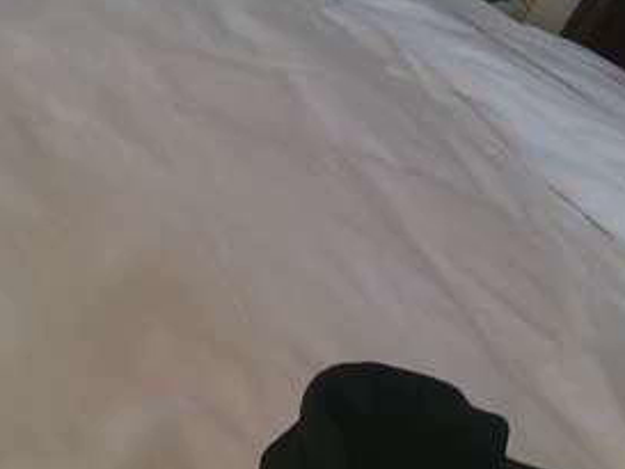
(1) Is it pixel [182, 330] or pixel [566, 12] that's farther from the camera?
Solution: pixel [566, 12]
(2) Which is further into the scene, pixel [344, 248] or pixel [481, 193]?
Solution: pixel [481, 193]
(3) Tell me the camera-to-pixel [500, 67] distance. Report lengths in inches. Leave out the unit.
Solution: 46.0
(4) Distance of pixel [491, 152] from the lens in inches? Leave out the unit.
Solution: 38.9
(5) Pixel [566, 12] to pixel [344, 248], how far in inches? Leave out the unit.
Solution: 79.7
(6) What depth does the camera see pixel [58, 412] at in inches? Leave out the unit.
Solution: 11.6
